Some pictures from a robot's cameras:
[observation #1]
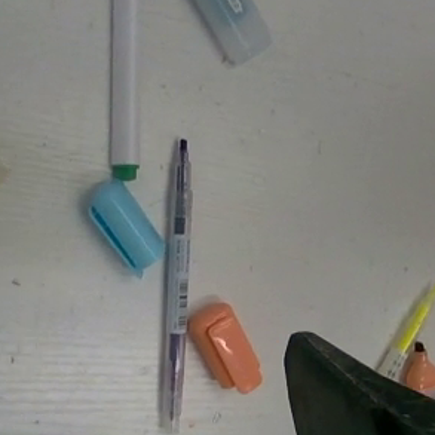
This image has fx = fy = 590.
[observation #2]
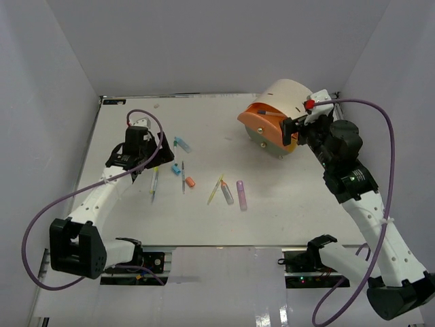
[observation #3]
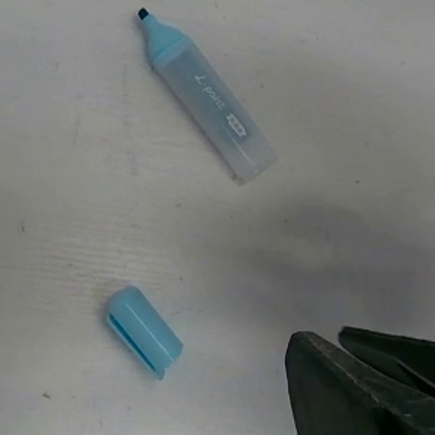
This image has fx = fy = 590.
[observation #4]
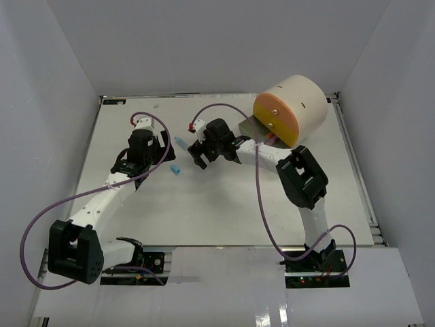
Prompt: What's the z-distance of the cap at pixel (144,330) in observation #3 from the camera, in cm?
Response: 27.1 cm

